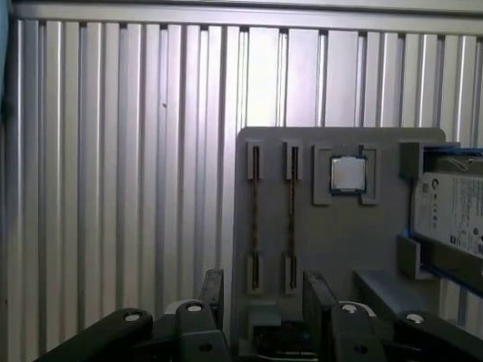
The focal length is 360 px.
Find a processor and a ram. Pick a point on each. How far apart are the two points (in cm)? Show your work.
Processor: pixel (347, 175), depth ~ 34.4 cm
Ram: pixel (255, 221), depth ~ 35.4 cm
Gap across the image ~ 9.8 cm
Depth gap = 35.4 - 34.4 = 1.0 cm
Total distance = sqrt(gap across the image**2 + depth gap**2) = sqrt(9.8**2 + 1.0**2) = 9.9 cm
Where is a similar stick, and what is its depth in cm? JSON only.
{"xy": [292, 221], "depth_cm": 35.3}
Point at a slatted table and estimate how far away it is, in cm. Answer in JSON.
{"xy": [129, 175], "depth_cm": 35.9}
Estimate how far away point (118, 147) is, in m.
0.359
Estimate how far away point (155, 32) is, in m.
0.354
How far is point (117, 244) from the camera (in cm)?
36.2
